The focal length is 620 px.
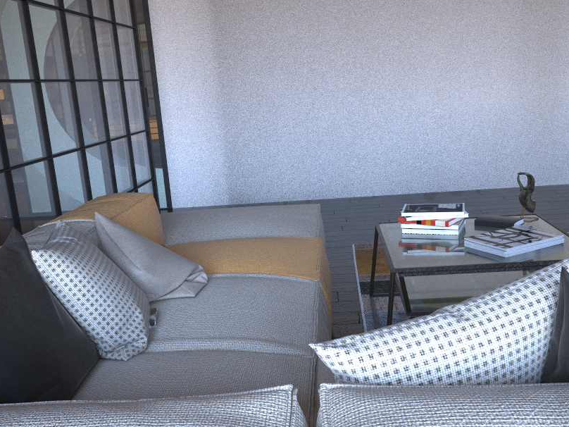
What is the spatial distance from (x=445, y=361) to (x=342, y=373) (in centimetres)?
16

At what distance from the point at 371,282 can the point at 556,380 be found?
207 cm

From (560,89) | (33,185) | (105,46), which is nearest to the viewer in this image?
(33,185)

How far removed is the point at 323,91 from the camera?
224 inches

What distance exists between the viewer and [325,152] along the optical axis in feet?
19.0

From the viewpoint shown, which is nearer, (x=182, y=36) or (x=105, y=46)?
(x=105, y=46)

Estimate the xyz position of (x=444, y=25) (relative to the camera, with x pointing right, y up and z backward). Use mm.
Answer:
(1395, 1640, -5495)

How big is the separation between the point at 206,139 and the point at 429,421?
5.24 metres

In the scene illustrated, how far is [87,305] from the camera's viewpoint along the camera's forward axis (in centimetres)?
165

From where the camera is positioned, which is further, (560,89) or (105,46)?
(560,89)

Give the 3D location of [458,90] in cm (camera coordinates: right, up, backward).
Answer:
(156, 110, -560)

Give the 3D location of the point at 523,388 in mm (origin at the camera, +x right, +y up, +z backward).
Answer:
(336, -246, -869)

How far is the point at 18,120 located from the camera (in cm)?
286

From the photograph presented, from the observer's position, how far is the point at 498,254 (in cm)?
232

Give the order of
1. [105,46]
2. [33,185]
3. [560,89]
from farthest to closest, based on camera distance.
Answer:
[560,89] > [105,46] > [33,185]

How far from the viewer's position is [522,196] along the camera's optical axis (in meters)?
2.81

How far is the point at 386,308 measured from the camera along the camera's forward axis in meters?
2.96

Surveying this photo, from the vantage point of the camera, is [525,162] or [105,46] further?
[525,162]

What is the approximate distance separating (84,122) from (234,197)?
245cm

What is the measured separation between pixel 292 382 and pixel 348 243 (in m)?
2.75

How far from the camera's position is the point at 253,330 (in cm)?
181

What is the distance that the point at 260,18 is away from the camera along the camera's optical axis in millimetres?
5588

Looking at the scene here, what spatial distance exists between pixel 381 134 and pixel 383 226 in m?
2.96
